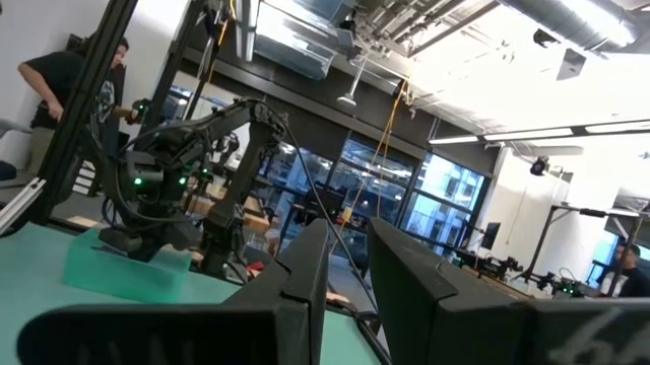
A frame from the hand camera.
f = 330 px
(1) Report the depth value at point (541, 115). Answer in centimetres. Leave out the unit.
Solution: 393.2
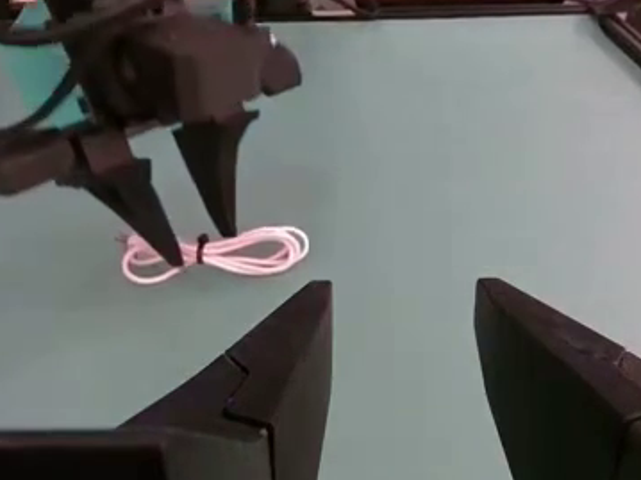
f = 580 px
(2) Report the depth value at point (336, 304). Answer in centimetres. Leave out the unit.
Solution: 34.6
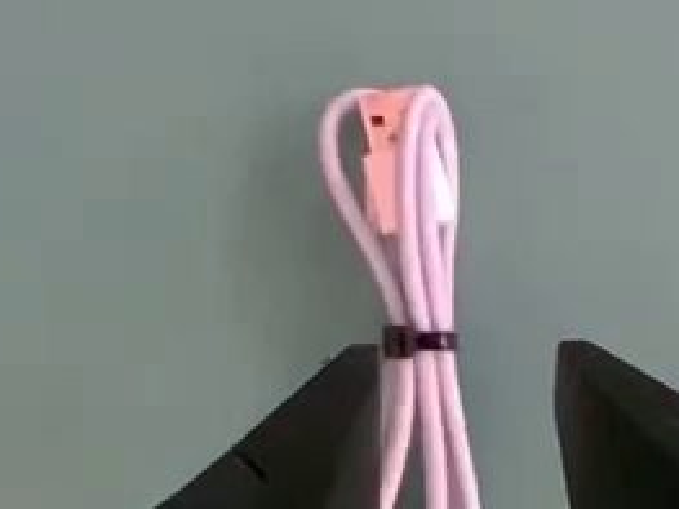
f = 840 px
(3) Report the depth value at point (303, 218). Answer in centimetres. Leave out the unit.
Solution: 17.9
